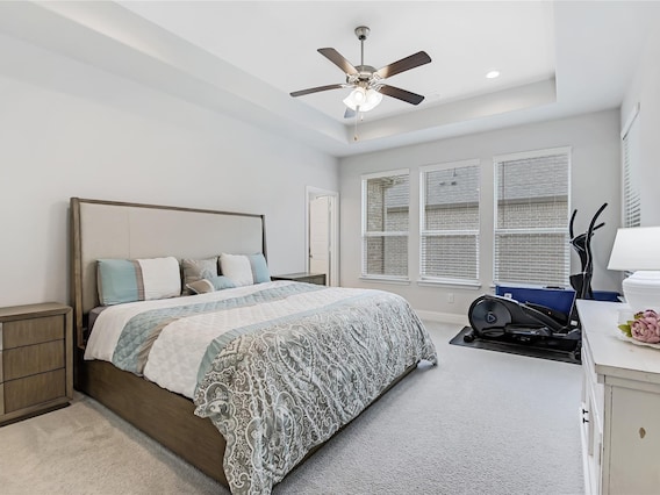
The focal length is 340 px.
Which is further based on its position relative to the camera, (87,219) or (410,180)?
(410,180)

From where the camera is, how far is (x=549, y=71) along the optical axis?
353cm

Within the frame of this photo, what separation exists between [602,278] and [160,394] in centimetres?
461

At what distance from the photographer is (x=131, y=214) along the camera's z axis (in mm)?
3268

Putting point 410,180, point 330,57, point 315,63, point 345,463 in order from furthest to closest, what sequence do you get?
point 410,180
point 315,63
point 330,57
point 345,463

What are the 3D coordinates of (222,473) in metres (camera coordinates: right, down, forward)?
(-0.51, 1.08, 1.66)

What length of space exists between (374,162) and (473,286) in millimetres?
2561

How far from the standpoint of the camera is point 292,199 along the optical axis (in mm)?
5165

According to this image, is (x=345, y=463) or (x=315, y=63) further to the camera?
(x=315, y=63)

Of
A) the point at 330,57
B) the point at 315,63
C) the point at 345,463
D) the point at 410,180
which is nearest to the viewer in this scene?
the point at 345,463

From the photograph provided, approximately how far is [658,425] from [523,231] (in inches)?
153

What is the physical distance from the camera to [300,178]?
5.30 metres

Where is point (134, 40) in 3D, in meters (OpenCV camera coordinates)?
(-1.58, -1.68, 2.83)

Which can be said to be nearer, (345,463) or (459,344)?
(345,463)

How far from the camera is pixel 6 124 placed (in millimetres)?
2686

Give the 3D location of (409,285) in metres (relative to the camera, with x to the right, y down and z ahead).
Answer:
(1.28, 0.60, 5.40)

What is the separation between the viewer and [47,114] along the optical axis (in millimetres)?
2881

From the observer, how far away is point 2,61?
2662mm

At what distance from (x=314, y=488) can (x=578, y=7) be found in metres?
3.33

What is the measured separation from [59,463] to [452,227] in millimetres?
4780

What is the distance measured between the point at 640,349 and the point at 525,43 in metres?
3.00

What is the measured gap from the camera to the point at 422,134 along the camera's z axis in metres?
4.78

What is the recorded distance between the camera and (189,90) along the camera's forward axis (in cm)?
356
